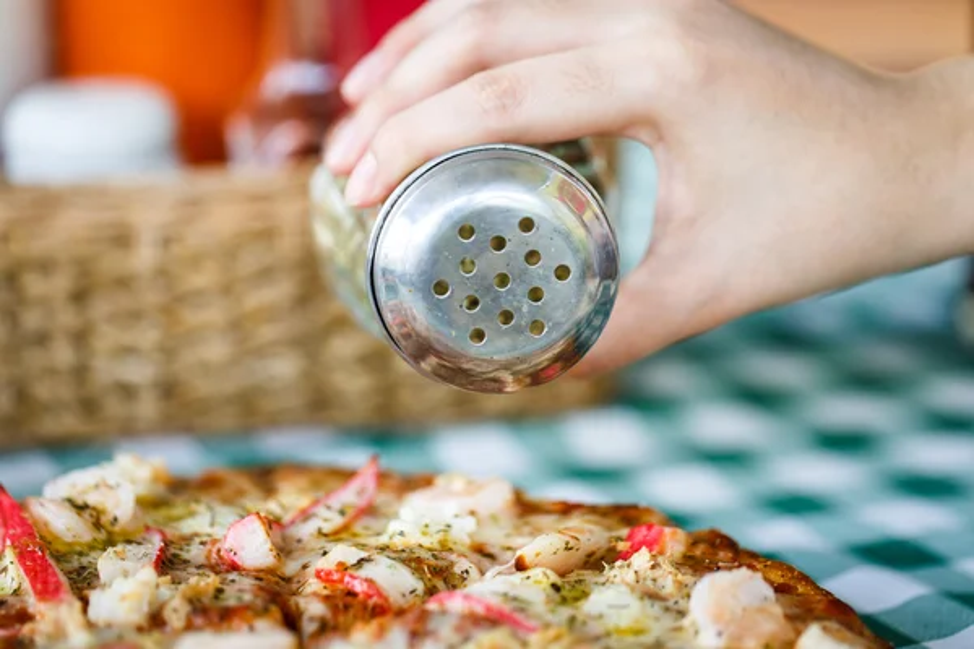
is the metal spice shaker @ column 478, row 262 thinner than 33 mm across no
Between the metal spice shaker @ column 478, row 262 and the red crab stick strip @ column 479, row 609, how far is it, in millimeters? ~95 mm
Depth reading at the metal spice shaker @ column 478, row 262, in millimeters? ~552 mm
